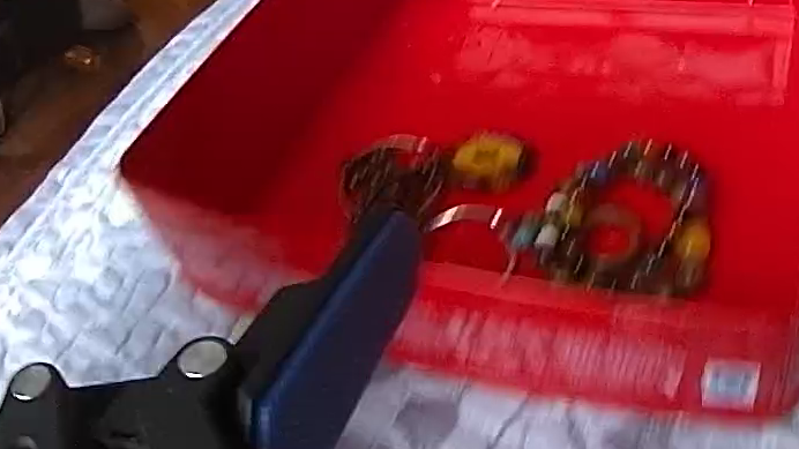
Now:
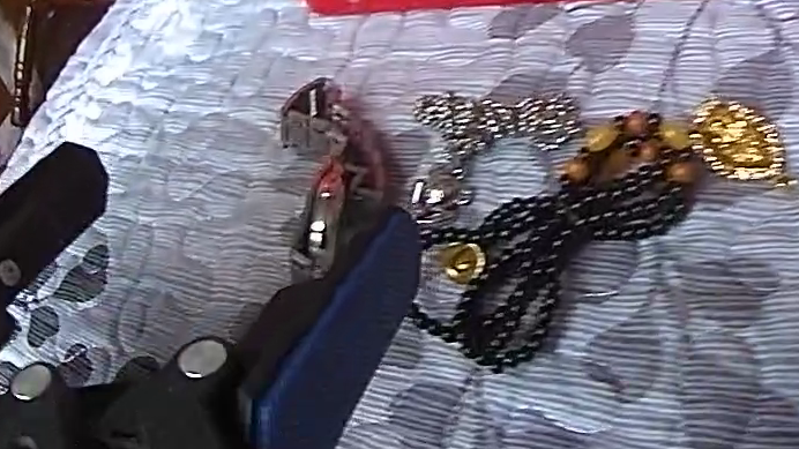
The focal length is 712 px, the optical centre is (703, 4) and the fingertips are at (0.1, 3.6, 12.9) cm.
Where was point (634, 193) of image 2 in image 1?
out of view
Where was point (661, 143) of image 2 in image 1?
out of view
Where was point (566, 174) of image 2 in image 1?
out of view
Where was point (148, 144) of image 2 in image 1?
[58, 365]
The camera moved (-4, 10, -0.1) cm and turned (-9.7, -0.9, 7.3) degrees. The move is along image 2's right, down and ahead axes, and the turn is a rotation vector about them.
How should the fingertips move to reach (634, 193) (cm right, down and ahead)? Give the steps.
Match in image 1: out of view, so can't triangulate
Estimated depth ≈ 16.4 cm
Right of the camera = (x - centre x) × depth / focal length = (634 - 703) × 16.4 / 712 = -1.6 cm
Down from the camera = (y - centre y) × depth / focal length = (193 - 4) × 16.4 / 712 = 4.4 cm
Offset = (right, down, depth) - fingertips = (-1.6, 4.4, 16.4) - (0.1, 3.6, 12.9) = (-1.7, 0.8, 3.5) cm
Between the fingers? no
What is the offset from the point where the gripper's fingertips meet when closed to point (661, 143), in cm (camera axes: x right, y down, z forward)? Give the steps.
Match in image 1: out of view, so can't triangulate
Estimated depth ≈ 16.8 cm
Right of the camera = (x - centre x) × depth / focal length = (661 - 703) × 16.8 / 712 = -1.0 cm
Down from the camera = (y - centre y) × depth / focal length = (143 - 4) × 16.8 / 712 = 3.3 cm
Offset = (right, down, depth) - fingertips = (-1.0, 3.3, 16.8) - (0.1, 3.6, 12.9) = (-1.1, -0.3, 3.9) cm
Between the fingers? no
